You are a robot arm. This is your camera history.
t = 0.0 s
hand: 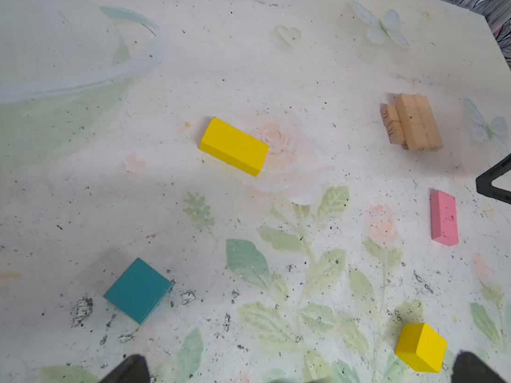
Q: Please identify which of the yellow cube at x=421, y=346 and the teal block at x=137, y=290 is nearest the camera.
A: teal block
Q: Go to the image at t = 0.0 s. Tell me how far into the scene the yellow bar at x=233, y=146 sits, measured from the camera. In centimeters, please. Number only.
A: 30.7
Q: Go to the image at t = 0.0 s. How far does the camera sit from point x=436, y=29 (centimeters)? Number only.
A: 54.1
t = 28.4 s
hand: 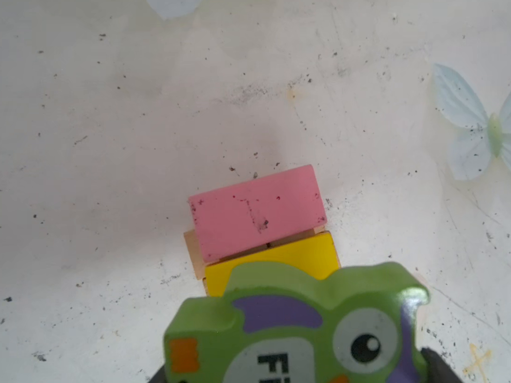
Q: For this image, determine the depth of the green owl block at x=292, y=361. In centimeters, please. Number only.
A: 8.0
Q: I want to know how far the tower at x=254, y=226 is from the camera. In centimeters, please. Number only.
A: 14.4
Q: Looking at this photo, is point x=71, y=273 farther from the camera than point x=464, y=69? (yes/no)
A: No
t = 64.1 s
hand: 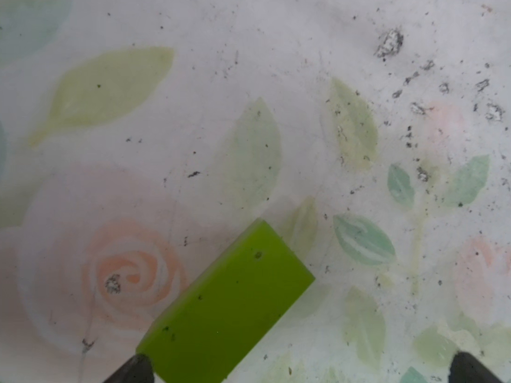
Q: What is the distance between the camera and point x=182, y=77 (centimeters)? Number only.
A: 14.6
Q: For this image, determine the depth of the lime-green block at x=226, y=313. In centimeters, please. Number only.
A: 11.4
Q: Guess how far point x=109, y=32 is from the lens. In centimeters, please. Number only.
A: 14.4
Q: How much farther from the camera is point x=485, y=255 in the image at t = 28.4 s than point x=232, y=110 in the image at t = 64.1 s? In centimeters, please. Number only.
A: 5.5
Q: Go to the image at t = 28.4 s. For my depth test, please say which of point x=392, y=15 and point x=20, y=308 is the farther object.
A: point x=392, y=15
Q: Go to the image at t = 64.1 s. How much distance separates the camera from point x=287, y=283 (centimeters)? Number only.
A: 11.6
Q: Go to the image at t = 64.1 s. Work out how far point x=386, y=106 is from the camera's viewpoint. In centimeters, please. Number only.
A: 15.2
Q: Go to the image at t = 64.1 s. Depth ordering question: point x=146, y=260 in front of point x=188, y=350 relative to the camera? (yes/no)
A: No
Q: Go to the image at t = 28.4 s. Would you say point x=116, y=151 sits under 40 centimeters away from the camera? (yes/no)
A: Yes
